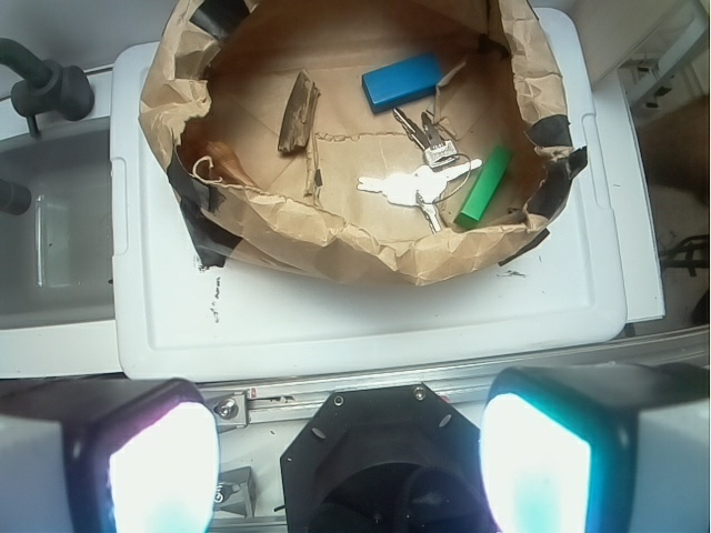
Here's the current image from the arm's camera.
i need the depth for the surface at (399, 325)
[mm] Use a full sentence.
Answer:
The distance from the camera to the surface at (399, 325) is 292 mm.
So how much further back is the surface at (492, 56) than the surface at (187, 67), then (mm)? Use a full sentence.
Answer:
The distance from the camera to the surface at (492, 56) exceeds that to the surface at (187, 67) by 83 mm.
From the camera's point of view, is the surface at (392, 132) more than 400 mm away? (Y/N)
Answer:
N.
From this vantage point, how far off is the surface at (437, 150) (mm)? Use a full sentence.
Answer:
Along the camera's viewing axis, the surface at (437, 150) is 290 mm out.
